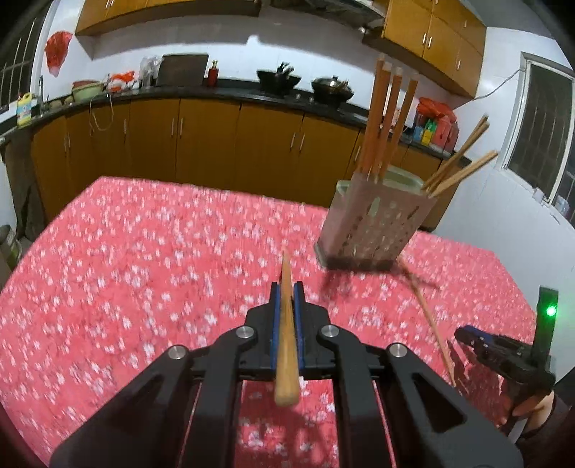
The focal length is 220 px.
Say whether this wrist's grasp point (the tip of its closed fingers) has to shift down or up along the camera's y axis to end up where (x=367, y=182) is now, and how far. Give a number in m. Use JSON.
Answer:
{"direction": "up", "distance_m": 0.088}

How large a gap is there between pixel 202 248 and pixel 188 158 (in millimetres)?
1188

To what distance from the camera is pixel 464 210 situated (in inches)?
56.87

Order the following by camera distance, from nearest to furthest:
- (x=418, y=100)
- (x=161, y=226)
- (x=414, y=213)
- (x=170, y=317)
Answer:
(x=170, y=317), (x=414, y=213), (x=161, y=226), (x=418, y=100)

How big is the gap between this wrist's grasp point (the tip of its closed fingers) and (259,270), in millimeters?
139

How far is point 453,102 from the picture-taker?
1.428m

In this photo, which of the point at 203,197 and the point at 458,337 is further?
the point at 203,197

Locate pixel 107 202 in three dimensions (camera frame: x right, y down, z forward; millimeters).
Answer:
(-309, -55, 287)

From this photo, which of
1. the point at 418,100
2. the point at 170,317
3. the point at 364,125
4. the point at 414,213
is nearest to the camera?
the point at 170,317

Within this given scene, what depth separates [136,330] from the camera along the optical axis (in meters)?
0.161

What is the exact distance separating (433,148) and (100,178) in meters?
2.146

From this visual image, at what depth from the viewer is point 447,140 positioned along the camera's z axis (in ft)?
4.736

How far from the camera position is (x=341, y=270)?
299mm

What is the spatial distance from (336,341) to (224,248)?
0.232m

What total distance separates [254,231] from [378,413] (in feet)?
0.968

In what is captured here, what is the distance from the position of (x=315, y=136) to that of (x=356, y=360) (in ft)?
4.373

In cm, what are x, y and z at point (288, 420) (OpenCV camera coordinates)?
(0.1, 15.3, 13.5)

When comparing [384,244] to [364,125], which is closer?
[384,244]

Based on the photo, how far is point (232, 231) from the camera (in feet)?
1.020

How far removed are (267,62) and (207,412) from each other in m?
1.884

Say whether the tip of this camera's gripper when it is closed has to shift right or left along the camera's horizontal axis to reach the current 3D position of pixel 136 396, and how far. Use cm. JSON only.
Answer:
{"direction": "left", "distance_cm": 4.5}

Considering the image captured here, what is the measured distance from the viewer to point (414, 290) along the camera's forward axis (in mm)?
295

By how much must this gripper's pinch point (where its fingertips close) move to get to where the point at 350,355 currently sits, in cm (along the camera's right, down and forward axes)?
(2.2, 0.6, -6.6)

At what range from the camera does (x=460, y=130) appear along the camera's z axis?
1418 mm

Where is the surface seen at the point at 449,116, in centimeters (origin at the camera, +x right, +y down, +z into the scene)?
(146.5, -106.5, 136.0)

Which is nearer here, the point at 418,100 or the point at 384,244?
the point at 384,244

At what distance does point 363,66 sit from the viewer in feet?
4.479
